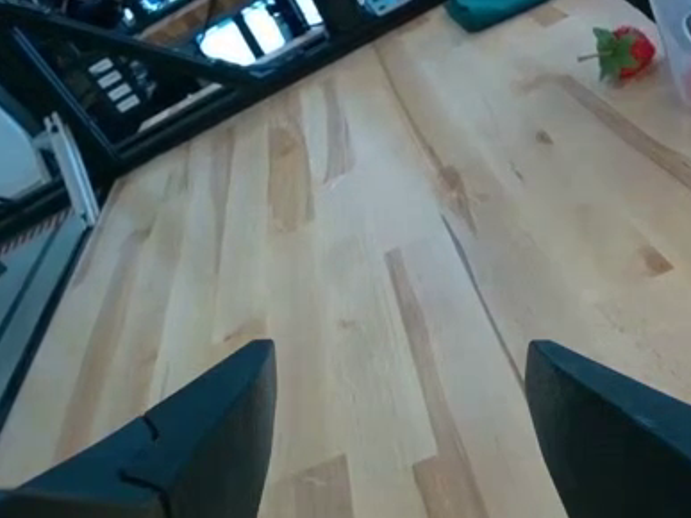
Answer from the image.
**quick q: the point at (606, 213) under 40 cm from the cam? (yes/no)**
Yes.

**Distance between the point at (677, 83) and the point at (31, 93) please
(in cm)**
68.2 cm.

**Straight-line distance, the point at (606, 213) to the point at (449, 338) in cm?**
11.0 cm.

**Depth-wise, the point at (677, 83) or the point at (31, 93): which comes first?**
The point at (677, 83).

